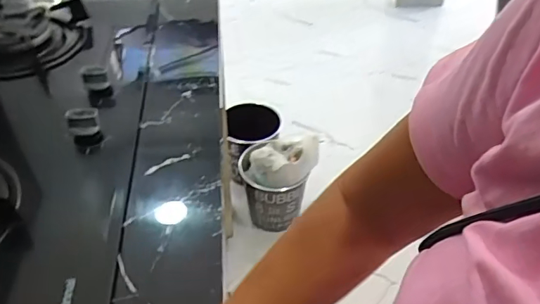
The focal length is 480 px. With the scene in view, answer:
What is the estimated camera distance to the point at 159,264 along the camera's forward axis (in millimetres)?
528

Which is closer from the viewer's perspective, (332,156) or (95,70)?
(95,70)

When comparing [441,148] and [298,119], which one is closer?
[441,148]

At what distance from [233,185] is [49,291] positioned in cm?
116.1

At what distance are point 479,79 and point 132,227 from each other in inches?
17.27

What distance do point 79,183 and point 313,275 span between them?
41.72 inches

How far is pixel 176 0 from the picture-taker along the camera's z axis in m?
1.015

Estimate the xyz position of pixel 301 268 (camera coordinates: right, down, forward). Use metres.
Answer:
(0.024, 0.089, 0.364)

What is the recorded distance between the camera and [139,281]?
51.1cm

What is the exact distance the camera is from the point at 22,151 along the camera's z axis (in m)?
1.116

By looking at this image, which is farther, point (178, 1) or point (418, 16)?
point (418, 16)

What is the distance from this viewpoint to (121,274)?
0.514 m

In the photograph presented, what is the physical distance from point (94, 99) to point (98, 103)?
11 mm

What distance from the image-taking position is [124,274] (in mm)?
515

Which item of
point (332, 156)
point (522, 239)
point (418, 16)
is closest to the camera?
point (522, 239)

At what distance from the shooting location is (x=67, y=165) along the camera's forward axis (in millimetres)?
1209

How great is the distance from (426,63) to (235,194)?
55.98 inches

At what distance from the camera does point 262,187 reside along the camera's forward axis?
1397 mm

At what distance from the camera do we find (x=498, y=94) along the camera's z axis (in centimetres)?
23.2

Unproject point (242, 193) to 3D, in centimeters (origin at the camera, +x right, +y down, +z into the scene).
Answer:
(-9.9, 14.9, 169.5)

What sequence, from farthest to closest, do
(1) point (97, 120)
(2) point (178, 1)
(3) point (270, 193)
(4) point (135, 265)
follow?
(3) point (270, 193) > (2) point (178, 1) > (1) point (97, 120) > (4) point (135, 265)

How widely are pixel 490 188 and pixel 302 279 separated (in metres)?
0.184

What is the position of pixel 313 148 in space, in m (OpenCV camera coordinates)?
(0.131, -0.009, 1.421)
